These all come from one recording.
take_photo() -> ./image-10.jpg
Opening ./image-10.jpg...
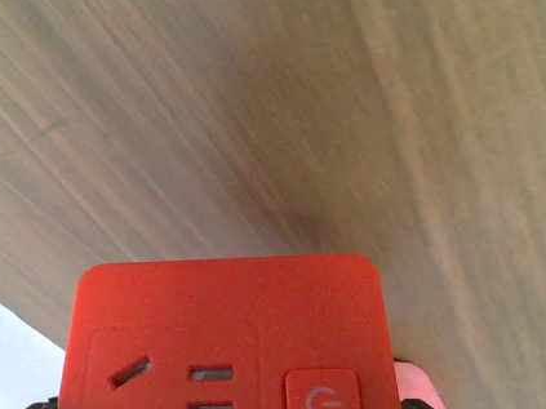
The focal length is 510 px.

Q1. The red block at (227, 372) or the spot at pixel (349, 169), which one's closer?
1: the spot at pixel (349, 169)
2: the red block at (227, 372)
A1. 2

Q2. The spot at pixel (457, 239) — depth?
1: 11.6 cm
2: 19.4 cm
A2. 1

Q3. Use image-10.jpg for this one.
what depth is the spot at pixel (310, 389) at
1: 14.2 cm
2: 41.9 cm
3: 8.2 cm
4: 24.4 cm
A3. 3

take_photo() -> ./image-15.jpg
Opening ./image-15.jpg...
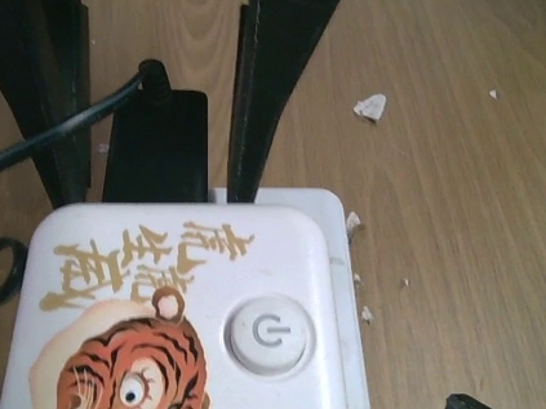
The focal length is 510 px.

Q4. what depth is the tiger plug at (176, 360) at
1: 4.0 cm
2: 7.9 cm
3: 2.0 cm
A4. 2

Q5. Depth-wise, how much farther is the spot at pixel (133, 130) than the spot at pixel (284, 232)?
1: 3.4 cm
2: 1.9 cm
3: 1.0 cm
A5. 1

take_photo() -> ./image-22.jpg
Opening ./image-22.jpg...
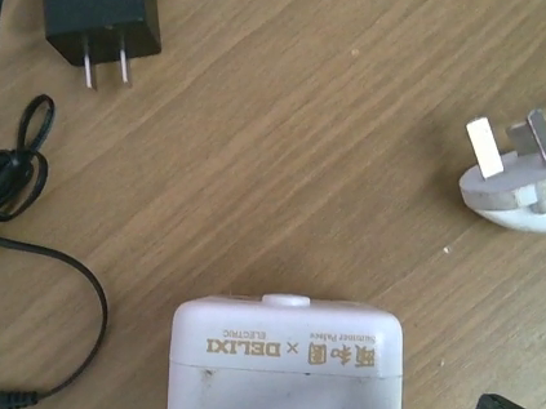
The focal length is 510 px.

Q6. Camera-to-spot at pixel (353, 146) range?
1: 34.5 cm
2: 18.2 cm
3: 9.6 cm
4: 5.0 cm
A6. 2

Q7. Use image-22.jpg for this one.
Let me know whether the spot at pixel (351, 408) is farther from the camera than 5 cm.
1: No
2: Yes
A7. 2

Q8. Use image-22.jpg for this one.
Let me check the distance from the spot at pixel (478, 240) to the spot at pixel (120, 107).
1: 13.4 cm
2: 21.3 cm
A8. 1

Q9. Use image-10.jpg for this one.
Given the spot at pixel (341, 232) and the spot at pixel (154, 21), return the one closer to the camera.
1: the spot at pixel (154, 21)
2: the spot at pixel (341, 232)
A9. 1

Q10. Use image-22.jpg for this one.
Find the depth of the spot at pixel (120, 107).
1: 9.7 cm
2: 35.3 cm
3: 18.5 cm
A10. 3

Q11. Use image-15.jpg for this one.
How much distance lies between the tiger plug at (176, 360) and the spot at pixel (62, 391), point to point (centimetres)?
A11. 1.8 cm

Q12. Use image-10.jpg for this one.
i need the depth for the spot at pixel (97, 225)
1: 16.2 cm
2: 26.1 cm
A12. 1

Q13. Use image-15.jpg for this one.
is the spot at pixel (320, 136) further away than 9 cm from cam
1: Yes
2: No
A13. 1

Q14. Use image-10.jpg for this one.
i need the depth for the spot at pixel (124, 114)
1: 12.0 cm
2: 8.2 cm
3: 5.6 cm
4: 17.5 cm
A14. 1

